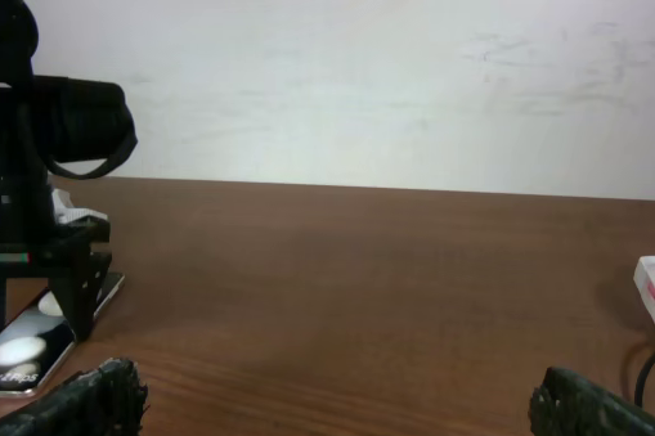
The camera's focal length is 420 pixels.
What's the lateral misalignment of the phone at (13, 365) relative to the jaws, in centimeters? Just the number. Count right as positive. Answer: -27.5
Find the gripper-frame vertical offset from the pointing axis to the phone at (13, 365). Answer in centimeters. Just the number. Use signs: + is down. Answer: 17.5
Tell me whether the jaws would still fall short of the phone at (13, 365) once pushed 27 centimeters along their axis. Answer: no
